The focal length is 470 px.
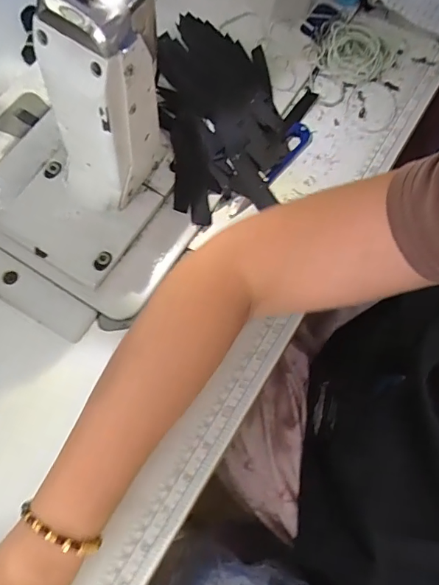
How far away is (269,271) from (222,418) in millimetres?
130

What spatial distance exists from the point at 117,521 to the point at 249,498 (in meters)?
0.261

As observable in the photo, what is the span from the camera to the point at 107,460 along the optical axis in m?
0.295

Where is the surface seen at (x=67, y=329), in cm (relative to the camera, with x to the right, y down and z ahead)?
(-12.3, 3.0, 37.6)

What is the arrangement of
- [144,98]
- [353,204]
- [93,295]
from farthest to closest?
[93,295] > [144,98] > [353,204]

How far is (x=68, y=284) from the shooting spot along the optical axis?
15.04 inches

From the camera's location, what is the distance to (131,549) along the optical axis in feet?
1.046

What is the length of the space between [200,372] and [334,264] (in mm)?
112

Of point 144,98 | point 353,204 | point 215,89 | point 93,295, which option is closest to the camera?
point 353,204

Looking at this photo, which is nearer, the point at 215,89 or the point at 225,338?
the point at 225,338

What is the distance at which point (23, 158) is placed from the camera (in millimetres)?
416

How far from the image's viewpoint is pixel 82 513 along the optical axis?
0.282 metres

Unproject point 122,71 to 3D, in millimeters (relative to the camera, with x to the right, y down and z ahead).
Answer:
(-58, -132, 278)

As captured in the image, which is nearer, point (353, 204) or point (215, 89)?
point (353, 204)

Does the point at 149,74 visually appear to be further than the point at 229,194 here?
No

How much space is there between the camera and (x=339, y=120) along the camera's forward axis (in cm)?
44.6

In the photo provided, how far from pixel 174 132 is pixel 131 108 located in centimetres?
10.8

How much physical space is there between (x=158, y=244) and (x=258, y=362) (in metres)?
0.131

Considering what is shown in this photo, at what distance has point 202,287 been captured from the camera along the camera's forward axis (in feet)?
0.976

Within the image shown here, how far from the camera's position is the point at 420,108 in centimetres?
44.8

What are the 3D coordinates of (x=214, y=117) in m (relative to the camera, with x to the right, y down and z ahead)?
(-0.004, -0.157, 0.419)

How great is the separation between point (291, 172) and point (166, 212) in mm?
122

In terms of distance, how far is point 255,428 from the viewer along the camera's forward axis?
0.508 meters
